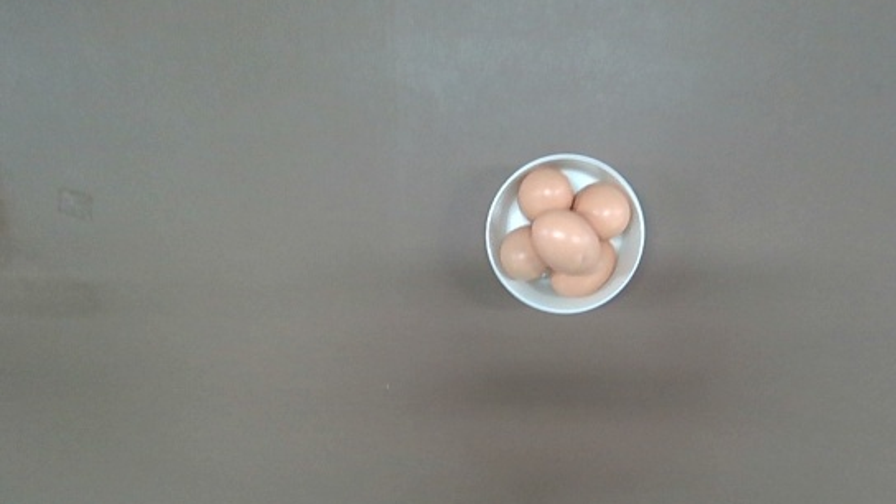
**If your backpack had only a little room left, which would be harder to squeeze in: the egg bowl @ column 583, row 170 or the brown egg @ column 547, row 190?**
The egg bowl

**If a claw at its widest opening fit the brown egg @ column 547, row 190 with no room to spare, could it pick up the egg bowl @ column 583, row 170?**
No

